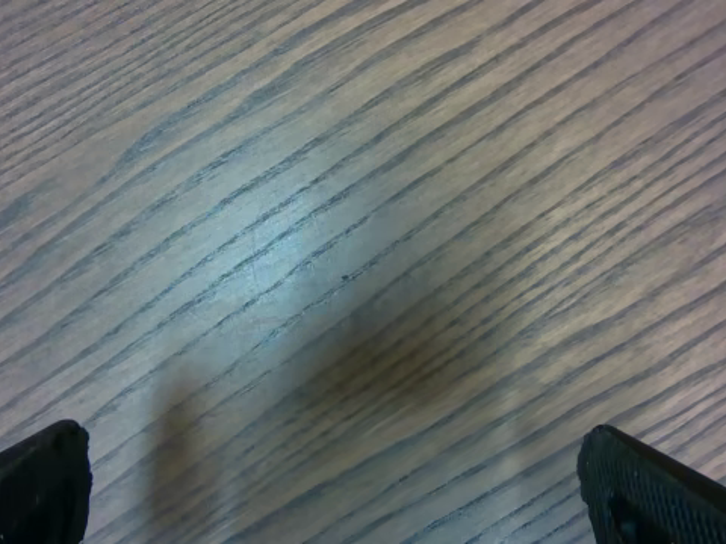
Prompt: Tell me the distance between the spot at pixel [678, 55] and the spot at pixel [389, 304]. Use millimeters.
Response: 125 mm

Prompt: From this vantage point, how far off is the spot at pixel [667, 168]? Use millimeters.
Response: 158 mm

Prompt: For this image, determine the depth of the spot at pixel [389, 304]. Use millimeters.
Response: 150 mm

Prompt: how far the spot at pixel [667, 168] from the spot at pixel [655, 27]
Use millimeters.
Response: 47 mm

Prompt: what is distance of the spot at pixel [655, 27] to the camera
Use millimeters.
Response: 162 mm

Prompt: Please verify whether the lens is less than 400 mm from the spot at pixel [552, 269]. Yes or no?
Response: yes

